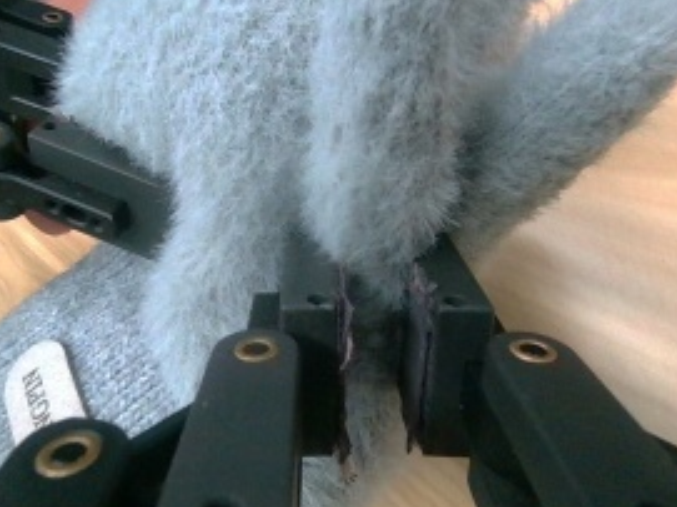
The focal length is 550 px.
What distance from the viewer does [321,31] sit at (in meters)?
0.084

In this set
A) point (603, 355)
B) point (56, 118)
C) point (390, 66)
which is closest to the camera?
point (390, 66)

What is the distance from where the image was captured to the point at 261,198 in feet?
0.301

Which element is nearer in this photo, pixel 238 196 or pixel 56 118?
pixel 238 196

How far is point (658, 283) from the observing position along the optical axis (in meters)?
0.197

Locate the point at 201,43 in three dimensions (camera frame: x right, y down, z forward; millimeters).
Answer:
(-28, -42, 106)

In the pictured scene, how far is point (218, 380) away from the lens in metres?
0.063

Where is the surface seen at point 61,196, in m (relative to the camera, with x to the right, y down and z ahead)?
(-0.060, -0.012, 0.114)

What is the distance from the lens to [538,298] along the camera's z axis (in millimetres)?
210

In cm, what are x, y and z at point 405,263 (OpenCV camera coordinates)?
(1.1, 0.2, 9.1)

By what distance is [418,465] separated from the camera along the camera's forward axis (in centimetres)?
19.2

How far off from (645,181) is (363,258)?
7.01 inches

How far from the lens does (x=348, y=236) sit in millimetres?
88

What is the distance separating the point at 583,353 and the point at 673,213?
0.216 ft

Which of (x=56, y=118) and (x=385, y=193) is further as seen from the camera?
(x=56, y=118)

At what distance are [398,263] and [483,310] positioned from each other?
0.062 ft

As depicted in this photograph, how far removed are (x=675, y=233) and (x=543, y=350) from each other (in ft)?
0.539

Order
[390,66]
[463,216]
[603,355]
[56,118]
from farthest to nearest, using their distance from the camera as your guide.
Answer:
[603,355]
[56,118]
[463,216]
[390,66]

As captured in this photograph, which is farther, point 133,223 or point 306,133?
point 133,223

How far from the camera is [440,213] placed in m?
0.091

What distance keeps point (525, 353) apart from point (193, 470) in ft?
0.146

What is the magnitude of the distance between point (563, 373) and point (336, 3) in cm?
6.0

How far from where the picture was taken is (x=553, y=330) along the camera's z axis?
0.201 m
